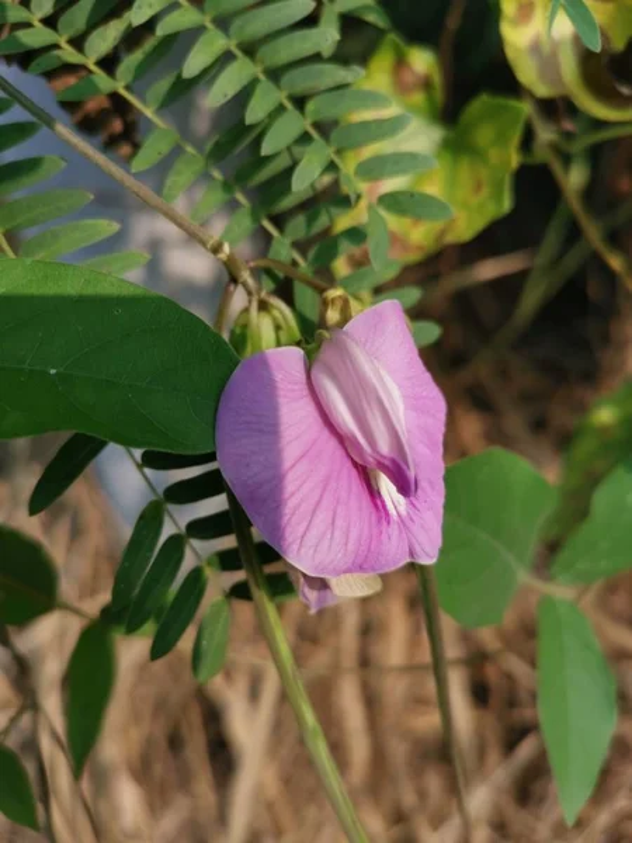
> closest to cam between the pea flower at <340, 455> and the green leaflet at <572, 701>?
The pea flower
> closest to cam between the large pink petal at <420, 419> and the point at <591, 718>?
The large pink petal at <420, 419>
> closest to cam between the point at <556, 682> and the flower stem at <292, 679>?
The flower stem at <292, 679>
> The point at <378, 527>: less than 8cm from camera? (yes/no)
No
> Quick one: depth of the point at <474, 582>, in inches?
10.1in
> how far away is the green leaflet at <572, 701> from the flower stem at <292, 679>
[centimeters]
7.3cm
